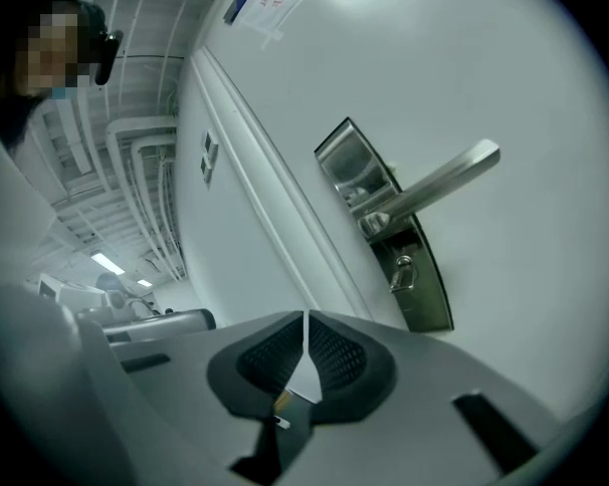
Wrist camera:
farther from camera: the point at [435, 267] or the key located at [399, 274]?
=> The key located at [399, 274], by depth.
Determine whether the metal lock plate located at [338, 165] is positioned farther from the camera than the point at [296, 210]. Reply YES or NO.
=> NO
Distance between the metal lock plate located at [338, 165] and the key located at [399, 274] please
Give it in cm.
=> roughly 16 cm
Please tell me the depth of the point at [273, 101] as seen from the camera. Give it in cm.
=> The depth is 21 cm.
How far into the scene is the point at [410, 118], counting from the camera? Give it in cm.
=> 11 cm from the camera.
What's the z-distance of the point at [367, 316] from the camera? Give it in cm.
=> Estimated at 25 cm.
